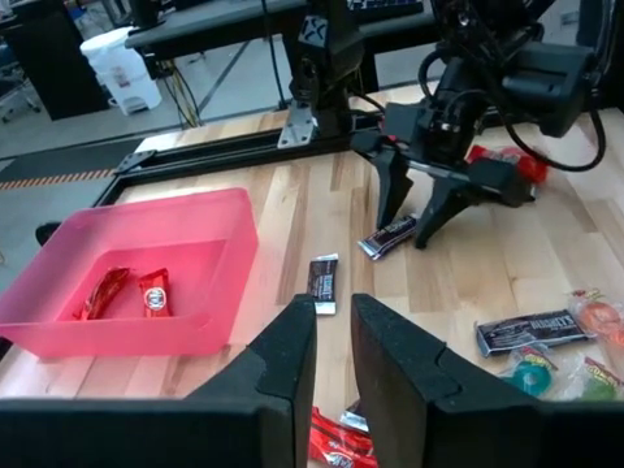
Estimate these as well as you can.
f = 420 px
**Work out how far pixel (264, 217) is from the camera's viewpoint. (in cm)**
54.0 cm

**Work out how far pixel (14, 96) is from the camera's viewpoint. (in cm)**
455.5 cm

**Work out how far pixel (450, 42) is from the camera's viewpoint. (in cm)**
39.0 cm

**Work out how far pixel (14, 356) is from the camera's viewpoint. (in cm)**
45.0 cm

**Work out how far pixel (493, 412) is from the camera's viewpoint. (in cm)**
4.4 cm

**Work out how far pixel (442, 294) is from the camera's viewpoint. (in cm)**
38.4 cm

